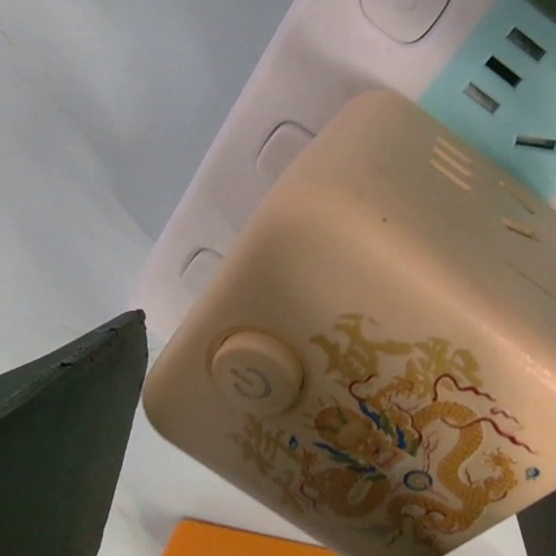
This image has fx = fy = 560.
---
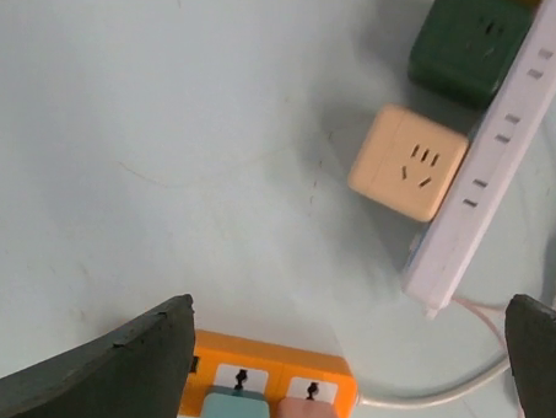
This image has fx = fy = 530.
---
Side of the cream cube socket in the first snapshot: right.
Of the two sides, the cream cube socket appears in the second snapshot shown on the right.
